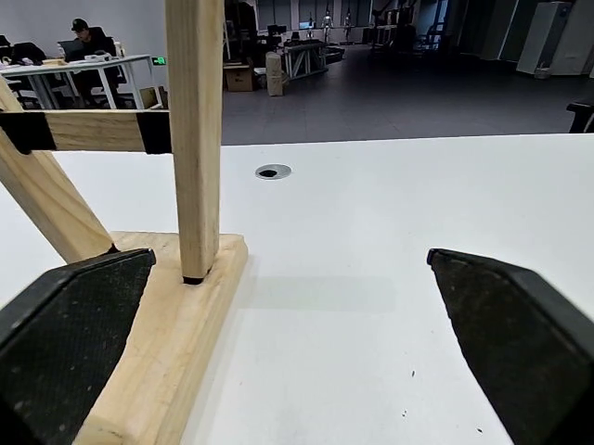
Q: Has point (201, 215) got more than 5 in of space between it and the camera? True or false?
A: True
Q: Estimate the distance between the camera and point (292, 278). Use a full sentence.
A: The camera's distance to point (292, 278) comes out to 10.0 in.
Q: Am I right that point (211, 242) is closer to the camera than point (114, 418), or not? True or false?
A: False
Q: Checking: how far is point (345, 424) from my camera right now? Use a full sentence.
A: The scene depth at point (345, 424) is 6.3 in.
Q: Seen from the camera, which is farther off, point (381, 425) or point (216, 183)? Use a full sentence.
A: In terms of distance to the camera, between point (381, 425) and point (216, 183) the larger belongs to point (216, 183).
